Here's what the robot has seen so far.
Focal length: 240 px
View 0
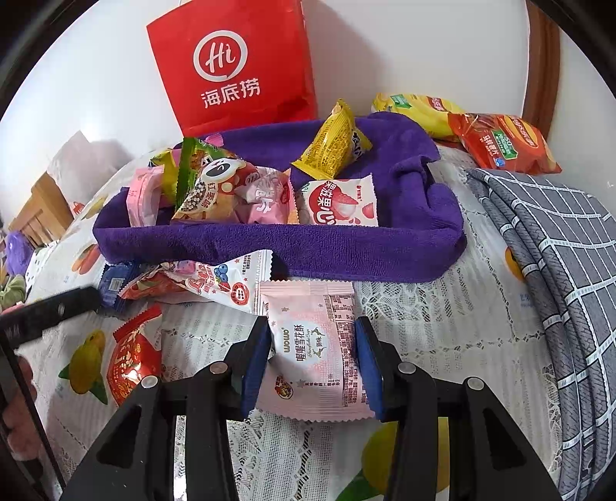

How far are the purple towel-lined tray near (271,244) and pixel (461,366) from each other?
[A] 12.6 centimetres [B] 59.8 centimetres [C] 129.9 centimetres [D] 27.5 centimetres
A
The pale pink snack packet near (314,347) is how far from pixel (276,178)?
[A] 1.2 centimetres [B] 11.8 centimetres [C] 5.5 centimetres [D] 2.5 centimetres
B
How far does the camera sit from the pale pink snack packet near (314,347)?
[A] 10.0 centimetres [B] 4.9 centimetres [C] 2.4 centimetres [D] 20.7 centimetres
A
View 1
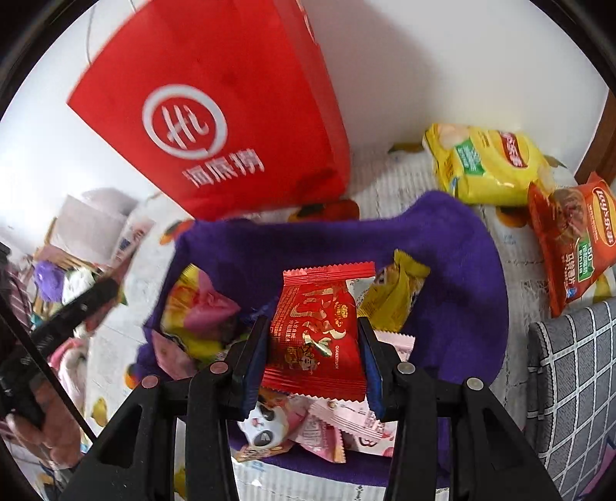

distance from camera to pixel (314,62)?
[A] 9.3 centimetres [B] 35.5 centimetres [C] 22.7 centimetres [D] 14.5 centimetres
D
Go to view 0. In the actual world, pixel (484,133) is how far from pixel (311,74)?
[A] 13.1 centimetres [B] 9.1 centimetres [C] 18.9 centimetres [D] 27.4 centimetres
D
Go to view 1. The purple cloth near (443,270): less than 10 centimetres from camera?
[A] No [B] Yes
A
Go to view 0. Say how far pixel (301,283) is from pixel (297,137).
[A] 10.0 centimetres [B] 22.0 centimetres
B
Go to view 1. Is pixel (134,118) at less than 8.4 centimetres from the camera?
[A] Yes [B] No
B
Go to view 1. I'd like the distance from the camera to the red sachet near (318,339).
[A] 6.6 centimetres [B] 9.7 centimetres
B
